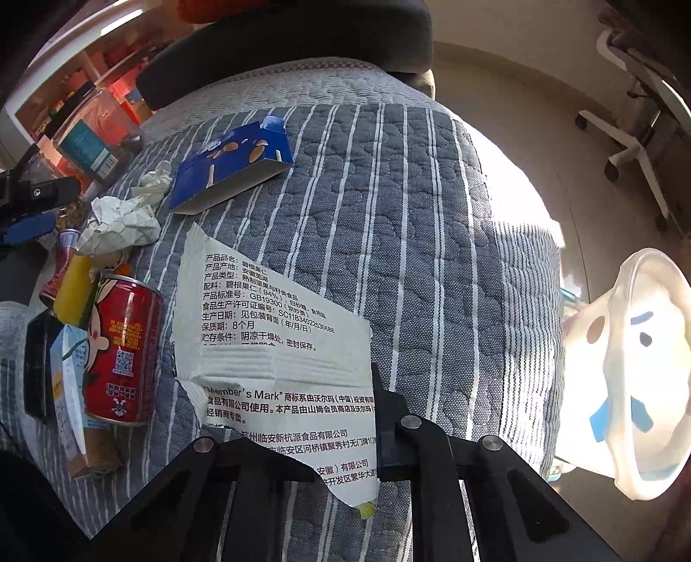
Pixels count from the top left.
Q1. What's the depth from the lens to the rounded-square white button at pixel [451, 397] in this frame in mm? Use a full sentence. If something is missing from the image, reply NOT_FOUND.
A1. NOT_FOUND

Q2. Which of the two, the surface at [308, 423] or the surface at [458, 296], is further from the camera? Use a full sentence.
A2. Of the surface at [308, 423] and the surface at [458, 296], the one sitting further away is the surface at [458, 296].

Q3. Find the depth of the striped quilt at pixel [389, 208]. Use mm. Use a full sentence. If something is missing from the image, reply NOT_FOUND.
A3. The striped quilt at pixel [389, 208] sits 155 millimeters from the camera.

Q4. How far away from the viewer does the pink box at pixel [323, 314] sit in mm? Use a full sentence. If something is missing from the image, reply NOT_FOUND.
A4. NOT_FOUND

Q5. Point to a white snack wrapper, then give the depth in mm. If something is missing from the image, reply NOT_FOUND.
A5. [268, 329], 68 millimeters

